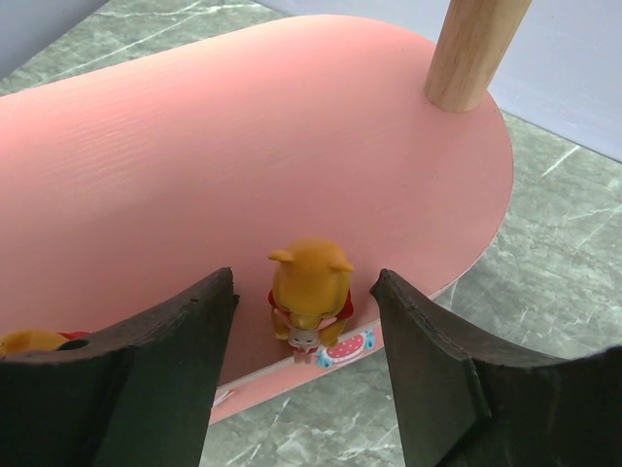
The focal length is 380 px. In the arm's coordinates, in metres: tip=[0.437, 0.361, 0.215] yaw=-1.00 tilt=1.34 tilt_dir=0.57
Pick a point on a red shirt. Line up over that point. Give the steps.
Red shirt: pixel (346, 311)
Spot straight below the gripper: (304, 278)
Error right in the picture ~ 0.015 m
Error up in the picture ~ -0.017 m
Picture right, in the arm's axes = (cos(yaw), sin(yaw)) = (cos(-1.00), sin(-1.00)) = (0.540, -0.841)
Picture up, in the arm's axes = (-sin(yaw), cos(yaw)) = (0.841, 0.540)
Move = error right * picture right + error up * picture up = 0.015 * (0.540, -0.841) + (-0.017) * (0.841, 0.540) = (-0.006, -0.022) m
Goal = tip + move = (0.437, 0.361) + (-0.006, -0.022) = (0.431, 0.339) m
Distance to move = sqrt((-0.006)**2 + (-0.022)**2) = 0.023 m
Already lined up (within 0.02 m)? 0.023 >= 0.02, so no
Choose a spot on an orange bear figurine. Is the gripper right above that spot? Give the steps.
Orange bear figurine: pixel (309, 299)
Spot straight below the gripper: (304, 278)
Error right in the picture ~ 0.003 m
Error up in the picture ~ -0.016 m
Picture right, in the arm's axes = (cos(yaw), sin(yaw)) = (cos(-1.00), sin(-1.00)) = (0.540, -0.841)
Picture up, in the arm's axes = (-sin(yaw), cos(yaw)) = (0.841, 0.540)
Move = error right * picture right + error up * picture up = 0.003 * (0.540, -0.841) + (-0.016) * (0.841, 0.540) = (-0.012, -0.011) m
Goal = tip + move = (0.437, 0.361) + (-0.012, -0.011) = (0.425, 0.350) m
Distance to move = sqrt((-0.012)**2 + (-0.011)**2) = 0.016 m
Lined up (within 0.02 m)? 0.016 < 0.02, so yes
